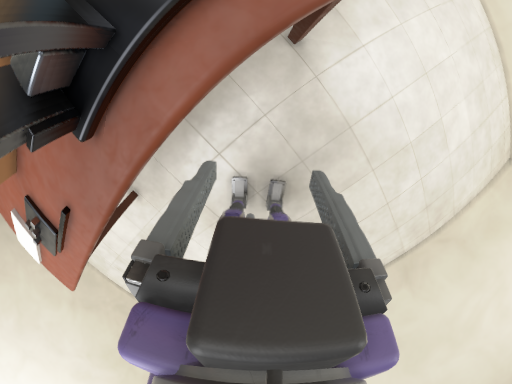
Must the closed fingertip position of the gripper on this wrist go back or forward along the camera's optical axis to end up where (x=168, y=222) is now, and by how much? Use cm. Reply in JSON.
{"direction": "back", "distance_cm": 7.6}

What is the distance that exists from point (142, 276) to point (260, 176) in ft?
3.257

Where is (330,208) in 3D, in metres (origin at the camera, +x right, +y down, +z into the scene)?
(0.046, 0.010, 0.116)

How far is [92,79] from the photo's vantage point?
0.435ft

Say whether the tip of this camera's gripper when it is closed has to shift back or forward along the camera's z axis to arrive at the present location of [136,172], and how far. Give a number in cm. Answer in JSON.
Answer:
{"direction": "forward", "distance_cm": 6.2}

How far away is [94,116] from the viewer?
0.520 ft

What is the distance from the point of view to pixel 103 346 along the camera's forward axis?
1247 millimetres

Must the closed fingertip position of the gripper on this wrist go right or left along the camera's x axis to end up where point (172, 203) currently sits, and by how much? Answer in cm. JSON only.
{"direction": "left", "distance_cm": 5.4}

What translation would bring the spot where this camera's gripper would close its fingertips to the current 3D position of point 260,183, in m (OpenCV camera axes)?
(0.017, -0.030, 0.900)

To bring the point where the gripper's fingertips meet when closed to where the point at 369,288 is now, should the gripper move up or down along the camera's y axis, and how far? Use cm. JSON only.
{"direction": "down", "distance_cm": 4.8}

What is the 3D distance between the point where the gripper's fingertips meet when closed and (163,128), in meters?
0.123

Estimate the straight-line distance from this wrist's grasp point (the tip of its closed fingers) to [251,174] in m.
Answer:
0.878

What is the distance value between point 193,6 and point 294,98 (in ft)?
2.569

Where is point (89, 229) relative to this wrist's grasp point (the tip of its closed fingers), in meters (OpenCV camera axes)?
(-0.332, 0.089, 0.121)

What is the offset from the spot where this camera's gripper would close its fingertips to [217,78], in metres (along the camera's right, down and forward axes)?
(-0.044, -0.096, 0.003)

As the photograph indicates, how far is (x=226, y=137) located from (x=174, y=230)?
90.5 cm

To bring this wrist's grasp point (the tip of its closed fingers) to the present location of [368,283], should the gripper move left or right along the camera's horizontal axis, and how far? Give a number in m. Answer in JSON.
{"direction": "right", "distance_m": 0.033}

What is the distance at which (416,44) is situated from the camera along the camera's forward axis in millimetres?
586

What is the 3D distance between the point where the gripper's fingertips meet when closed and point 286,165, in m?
0.860

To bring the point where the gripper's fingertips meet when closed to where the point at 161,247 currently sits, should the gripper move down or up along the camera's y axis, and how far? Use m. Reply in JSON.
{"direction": "down", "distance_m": 0.039}
